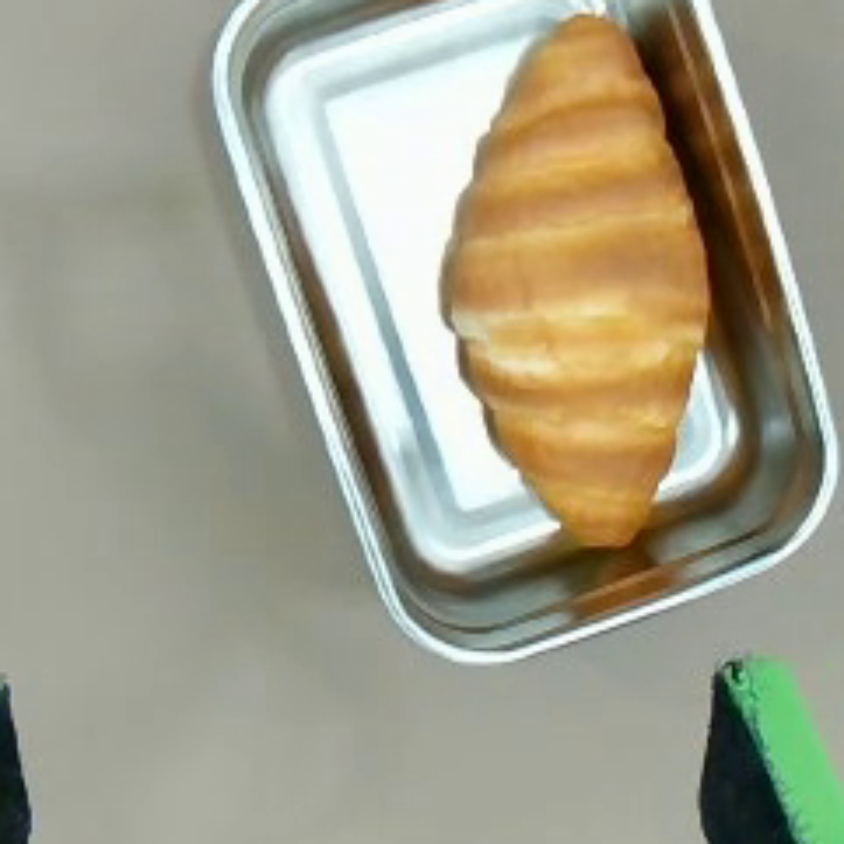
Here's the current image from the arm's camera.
Would a ruler show the bread at x=576, y=288 as wider than 0.1 m?
=> No
What distance separates the container at x=365, y=68 from the bread at x=576, y=288? Answer in a sentence.
=> The distance of the container at x=365, y=68 from the bread at x=576, y=288 is about 0.090 m.
How long is the bread at x=576, y=288 at its longest point? Answer in a sentence.
=> A ruler laid along the bread at x=576, y=288 would read about 0.125 m.
